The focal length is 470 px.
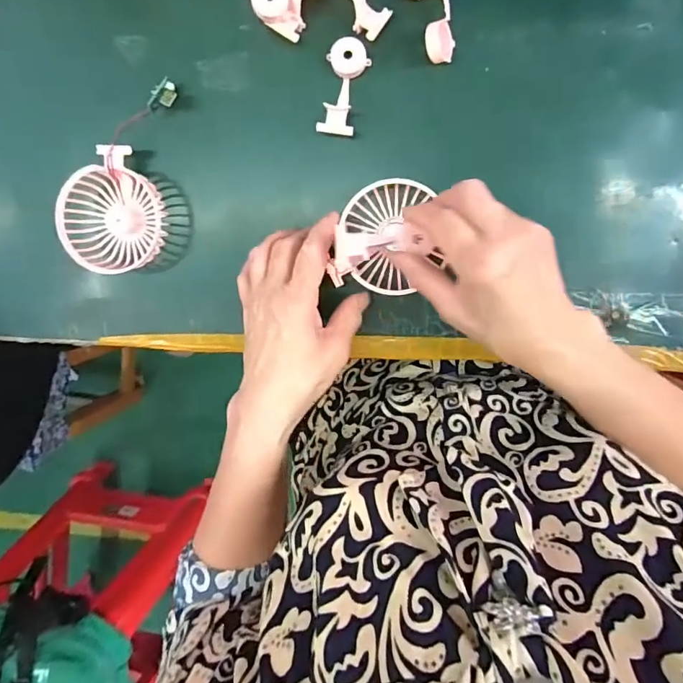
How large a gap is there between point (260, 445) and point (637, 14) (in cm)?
42.6

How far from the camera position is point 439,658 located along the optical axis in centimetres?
22.2

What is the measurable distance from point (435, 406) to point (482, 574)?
15.2cm

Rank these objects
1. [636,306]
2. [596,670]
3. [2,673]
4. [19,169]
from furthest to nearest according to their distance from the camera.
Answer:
[2,673] > [19,169] > [636,306] > [596,670]

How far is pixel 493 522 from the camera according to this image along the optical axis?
26.0 cm

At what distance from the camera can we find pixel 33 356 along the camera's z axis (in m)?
0.77

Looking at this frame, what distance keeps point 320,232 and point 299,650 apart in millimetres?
251

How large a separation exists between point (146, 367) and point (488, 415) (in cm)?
102.4

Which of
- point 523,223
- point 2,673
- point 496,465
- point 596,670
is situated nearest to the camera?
point 596,670

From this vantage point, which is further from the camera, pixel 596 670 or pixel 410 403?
pixel 410 403

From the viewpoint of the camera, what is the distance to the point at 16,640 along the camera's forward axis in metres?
0.79

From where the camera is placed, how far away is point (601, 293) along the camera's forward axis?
375 millimetres

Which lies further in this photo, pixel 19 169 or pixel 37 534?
pixel 37 534

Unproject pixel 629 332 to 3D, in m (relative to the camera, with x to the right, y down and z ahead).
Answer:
(0.238, -0.010, 0.378)

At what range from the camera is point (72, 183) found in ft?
1.26

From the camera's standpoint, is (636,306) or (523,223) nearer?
(523,223)

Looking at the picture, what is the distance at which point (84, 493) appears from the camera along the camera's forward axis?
117.1 cm

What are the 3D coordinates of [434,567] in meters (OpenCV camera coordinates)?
(0.049, 0.115, 0.256)

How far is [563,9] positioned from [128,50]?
0.36 metres

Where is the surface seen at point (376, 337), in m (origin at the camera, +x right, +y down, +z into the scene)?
(0.031, -0.006, 0.411)

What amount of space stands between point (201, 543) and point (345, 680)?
0.627ft

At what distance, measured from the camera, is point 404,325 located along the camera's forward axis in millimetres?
402

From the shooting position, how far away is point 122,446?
1.22 metres
